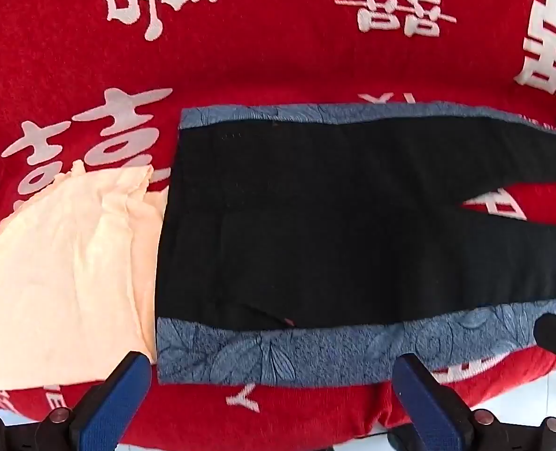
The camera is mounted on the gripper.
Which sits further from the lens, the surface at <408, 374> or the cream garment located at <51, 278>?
The cream garment located at <51, 278>
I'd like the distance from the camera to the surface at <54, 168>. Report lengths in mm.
486 mm
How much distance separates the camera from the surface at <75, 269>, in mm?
355 mm
